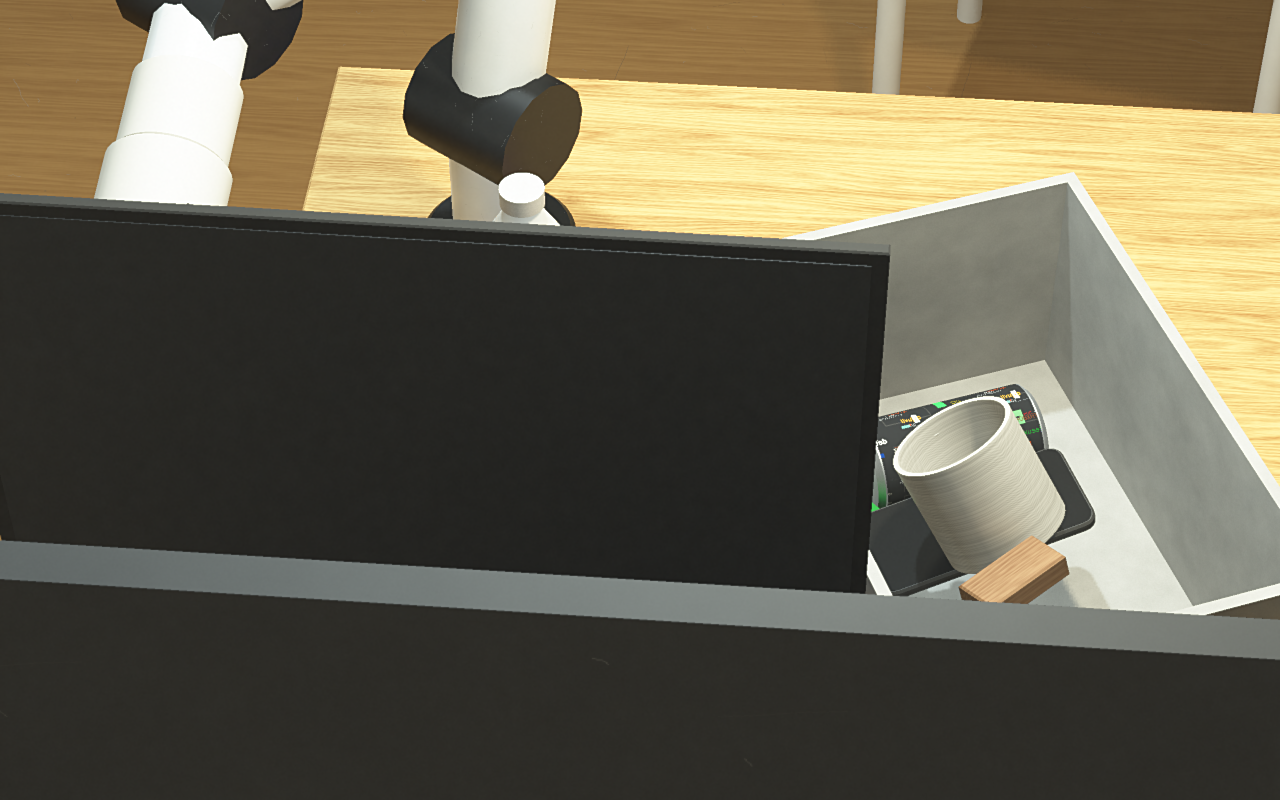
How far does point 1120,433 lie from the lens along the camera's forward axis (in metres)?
1.957

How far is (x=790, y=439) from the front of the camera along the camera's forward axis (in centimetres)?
158.0

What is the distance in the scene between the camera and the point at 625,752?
1.190m

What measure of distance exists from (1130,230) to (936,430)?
1.337ft

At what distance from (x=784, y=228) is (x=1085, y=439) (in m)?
0.299

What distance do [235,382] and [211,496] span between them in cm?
9.7

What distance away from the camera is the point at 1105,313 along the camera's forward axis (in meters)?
1.934

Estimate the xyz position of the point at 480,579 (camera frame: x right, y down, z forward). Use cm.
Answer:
(-6.3, 7.0, 114.5)

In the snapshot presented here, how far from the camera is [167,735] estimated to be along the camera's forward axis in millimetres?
1210

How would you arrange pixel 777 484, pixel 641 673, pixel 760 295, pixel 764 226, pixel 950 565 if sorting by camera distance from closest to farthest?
pixel 641 673
pixel 760 295
pixel 777 484
pixel 950 565
pixel 764 226

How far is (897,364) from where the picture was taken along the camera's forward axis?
2018 mm

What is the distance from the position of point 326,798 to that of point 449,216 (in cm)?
94.7

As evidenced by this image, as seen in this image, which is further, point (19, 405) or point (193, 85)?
point (193, 85)

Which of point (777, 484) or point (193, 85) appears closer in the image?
point (777, 484)

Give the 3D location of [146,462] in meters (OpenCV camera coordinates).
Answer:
(-0.278, 0.035, 1.643)

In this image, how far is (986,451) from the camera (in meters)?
1.756

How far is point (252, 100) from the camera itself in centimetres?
325.1

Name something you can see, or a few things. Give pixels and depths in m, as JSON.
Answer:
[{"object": "block", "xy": [1017, 575], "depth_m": 1.747}]
